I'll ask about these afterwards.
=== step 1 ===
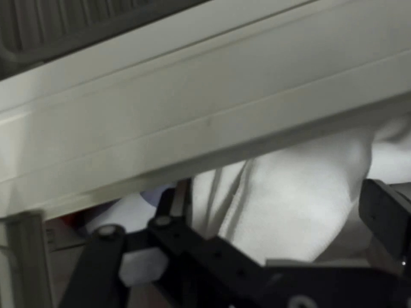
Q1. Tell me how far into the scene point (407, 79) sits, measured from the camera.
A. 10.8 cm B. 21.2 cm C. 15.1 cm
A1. A

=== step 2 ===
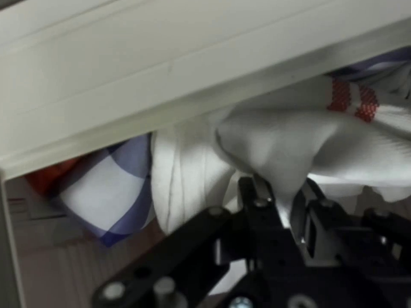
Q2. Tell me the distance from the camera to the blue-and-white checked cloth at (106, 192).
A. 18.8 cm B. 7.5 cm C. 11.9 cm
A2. A

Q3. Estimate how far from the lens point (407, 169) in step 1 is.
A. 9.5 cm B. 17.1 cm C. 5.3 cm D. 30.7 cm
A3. B

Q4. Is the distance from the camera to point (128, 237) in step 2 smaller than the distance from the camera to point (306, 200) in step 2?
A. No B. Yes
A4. A

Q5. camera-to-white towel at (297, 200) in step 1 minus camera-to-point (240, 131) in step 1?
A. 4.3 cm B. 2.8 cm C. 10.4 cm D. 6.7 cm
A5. A

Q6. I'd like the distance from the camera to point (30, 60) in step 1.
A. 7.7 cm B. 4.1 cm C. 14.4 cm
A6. C

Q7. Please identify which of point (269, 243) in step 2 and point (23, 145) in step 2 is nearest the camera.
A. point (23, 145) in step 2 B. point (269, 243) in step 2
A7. B

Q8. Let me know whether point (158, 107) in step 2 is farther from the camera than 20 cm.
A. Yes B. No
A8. B

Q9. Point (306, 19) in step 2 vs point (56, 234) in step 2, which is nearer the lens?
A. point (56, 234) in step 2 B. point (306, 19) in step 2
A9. B

